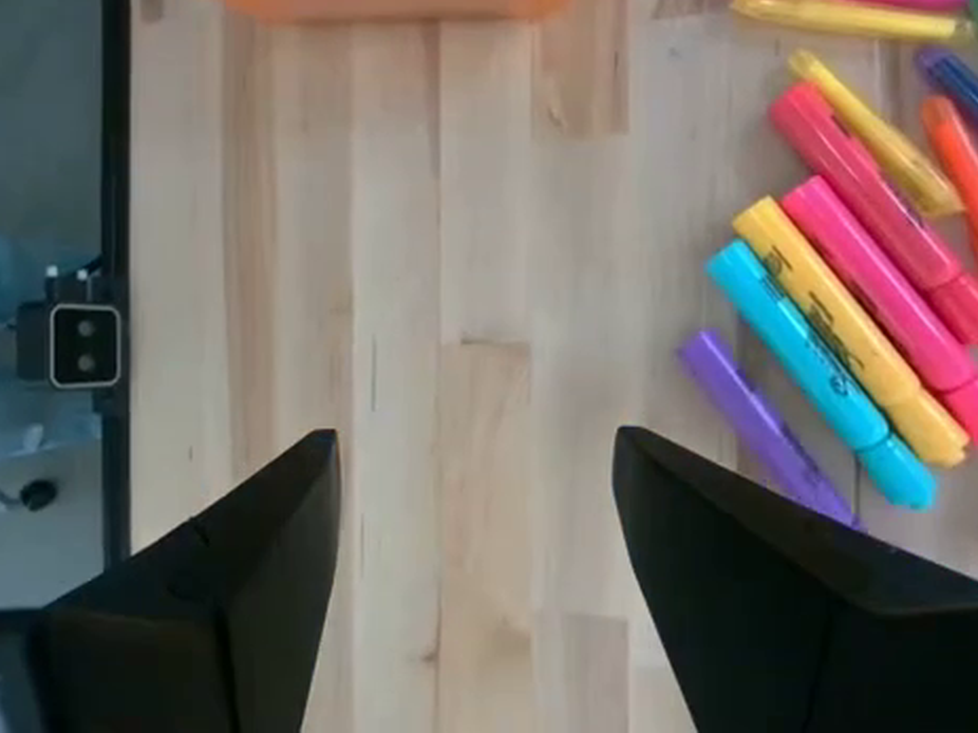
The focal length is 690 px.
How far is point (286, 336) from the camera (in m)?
0.36
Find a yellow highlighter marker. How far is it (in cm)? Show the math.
Position in the image: (905, 163)
Endpoints: (801, 48), (952, 214)
Span in pixels = √((952 − 801)² + (214 − 48)²) = 224 px
True span ≈ 8.6 cm
Distance = focal length × true span / span in pixels = 690 × 8.6 / 224 = 26.5 cm
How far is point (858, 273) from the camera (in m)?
0.26
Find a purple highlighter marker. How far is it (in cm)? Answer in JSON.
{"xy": [755, 419], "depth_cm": 27.1}
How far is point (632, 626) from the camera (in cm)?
29.9
